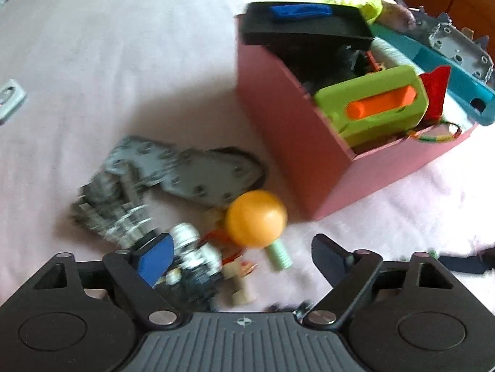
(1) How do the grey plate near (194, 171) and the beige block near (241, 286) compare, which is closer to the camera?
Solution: beige block
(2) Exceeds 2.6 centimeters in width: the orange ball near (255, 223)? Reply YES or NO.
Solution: YES
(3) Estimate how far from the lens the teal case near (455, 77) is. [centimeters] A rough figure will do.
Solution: 16
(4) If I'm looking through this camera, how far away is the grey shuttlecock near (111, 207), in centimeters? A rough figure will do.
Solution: 18
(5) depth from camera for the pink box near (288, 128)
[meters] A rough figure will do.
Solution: 0.19
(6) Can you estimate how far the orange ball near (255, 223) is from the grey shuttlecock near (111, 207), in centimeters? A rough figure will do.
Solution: 10
